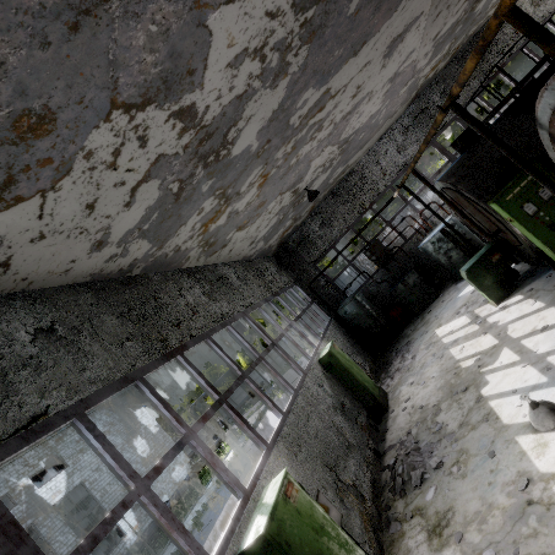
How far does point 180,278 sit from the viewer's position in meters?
9.63

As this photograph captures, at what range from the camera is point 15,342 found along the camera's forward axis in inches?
187

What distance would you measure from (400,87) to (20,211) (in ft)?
43.7

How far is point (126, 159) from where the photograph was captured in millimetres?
5039

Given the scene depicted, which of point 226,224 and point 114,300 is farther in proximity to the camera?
point 226,224

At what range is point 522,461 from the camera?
19.8 feet

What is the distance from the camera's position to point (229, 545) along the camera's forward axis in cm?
480

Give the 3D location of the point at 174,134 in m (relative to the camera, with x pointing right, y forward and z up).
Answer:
(-1.45, 5.42, 2.02)

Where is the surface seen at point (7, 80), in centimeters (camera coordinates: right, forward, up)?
(-218, 310, 160)

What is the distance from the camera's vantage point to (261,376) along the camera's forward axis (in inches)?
2187

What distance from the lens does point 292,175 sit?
11616 millimetres

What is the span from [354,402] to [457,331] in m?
3.95

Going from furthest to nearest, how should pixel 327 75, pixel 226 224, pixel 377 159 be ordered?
1. pixel 377 159
2. pixel 226 224
3. pixel 327 75

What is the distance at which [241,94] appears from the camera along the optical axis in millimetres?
5998

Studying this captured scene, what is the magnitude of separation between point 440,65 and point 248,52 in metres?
14.5

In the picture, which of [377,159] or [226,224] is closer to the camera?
[226,224]

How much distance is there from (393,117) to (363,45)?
9.58m

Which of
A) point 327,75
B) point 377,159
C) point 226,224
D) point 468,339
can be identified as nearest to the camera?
point 327,75

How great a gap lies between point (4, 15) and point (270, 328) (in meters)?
53.5

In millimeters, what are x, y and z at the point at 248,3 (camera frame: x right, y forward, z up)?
(-352, 4543, 3266)

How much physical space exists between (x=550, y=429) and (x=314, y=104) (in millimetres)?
7456

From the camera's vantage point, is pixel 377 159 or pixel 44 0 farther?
pixel 377 159

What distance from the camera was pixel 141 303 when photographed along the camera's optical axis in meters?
7.48
